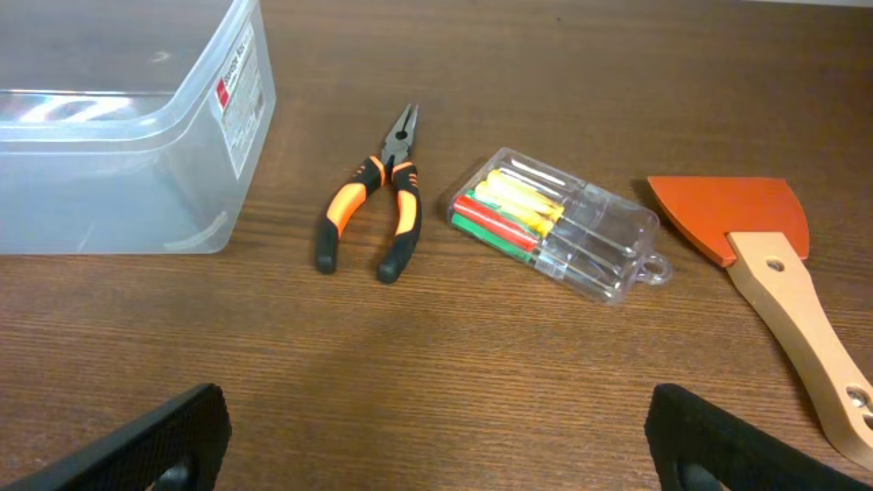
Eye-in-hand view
| required lateral move for the orange-bladed scraper | right |
